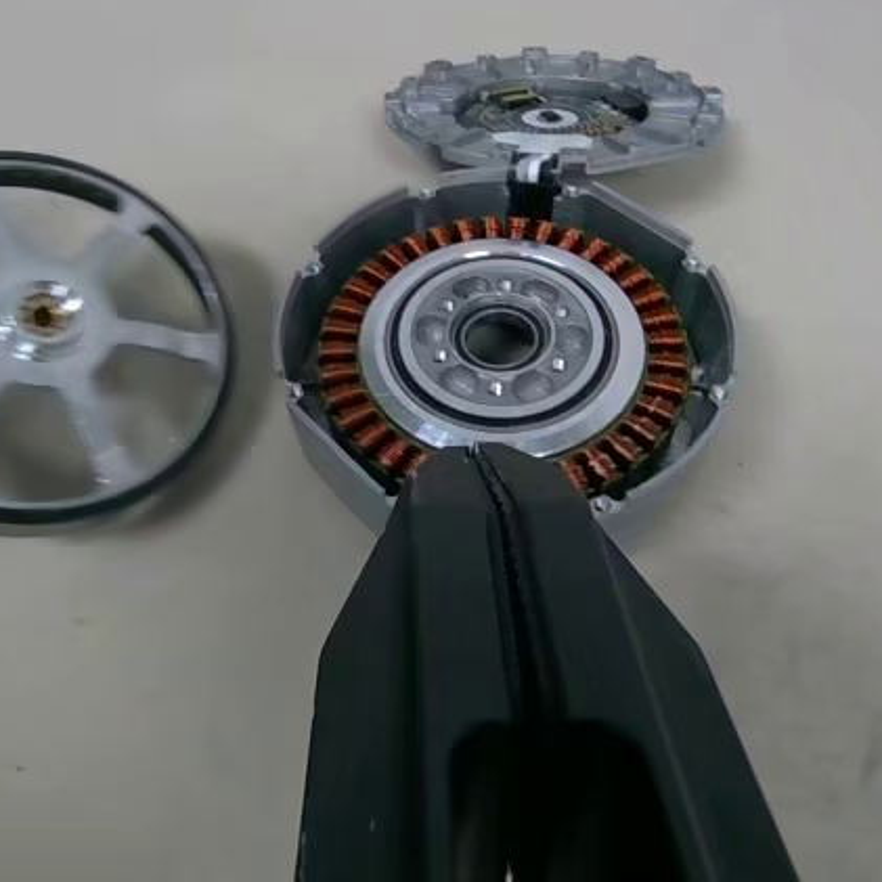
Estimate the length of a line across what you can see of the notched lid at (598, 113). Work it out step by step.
Real span ≈ 8.8 cm
Endpoints: (384, 99), (723, 122)
Span in pixels = √((723 - 384)² + (122 - 99)²) = 340 px
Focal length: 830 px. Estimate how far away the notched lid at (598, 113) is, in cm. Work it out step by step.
Distance = focal length × real span / span in pixels = 830 × 8.8 / 340 = 21.5 cm
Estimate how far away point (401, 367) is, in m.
0.170
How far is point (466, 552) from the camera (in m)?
0.069
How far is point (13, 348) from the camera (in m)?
0.169
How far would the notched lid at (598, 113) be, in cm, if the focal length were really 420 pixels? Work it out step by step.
Distance = focal length × real span / span in pixels = 420 × 8.8 / 340 = 10.9 cm
